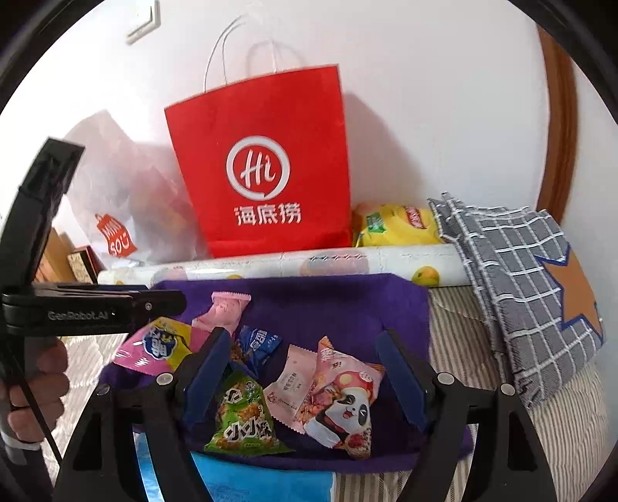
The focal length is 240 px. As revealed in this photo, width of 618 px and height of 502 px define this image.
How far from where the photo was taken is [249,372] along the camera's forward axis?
0.191 meters

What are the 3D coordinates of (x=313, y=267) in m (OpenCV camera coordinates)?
(0.010, -0.001, 0.290)

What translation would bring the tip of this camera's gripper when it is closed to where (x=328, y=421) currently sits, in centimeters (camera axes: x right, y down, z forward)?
(1.5, 6.9, 0.9)

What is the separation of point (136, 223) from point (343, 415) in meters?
0.369

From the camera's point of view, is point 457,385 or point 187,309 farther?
point 187,309

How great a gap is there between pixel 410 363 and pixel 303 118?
251 millimetres

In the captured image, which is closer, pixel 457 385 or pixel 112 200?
pixel 457 385

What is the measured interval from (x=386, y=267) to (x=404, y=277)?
26 millimetres

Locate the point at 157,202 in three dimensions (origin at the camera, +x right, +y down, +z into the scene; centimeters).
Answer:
(-23.4, -10.4, 31.8)

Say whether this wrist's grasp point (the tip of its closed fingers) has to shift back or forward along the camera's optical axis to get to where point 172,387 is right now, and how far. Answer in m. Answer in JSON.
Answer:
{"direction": "back", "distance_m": 0.064}

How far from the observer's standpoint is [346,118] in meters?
0.319

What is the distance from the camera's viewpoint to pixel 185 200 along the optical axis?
36.7cm

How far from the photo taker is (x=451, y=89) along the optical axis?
0.248 m

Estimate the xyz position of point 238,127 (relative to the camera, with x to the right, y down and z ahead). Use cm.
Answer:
(-7.9, -16.7, 24.1)

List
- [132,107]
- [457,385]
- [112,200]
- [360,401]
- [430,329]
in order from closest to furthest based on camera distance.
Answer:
[457,385] < [360,401] < [430,329] < [112,200] < [132,107]

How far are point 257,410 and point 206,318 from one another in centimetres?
13.8

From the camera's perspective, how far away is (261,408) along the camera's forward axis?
0.161 metres

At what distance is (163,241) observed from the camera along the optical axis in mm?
339

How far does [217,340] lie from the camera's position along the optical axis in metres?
0.097

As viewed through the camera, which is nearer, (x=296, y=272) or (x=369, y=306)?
(x=369, y=306)

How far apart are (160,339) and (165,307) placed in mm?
76

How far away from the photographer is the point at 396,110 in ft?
0.971

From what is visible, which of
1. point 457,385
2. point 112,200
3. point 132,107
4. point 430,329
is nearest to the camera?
point 457,385

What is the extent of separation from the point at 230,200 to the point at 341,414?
0.288 metres

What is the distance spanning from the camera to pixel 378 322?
0.251 meters

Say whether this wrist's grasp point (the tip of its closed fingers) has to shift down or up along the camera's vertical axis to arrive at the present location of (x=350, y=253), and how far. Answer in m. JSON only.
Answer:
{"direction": "up", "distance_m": 0.054}

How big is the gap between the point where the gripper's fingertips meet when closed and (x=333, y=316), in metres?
0.145
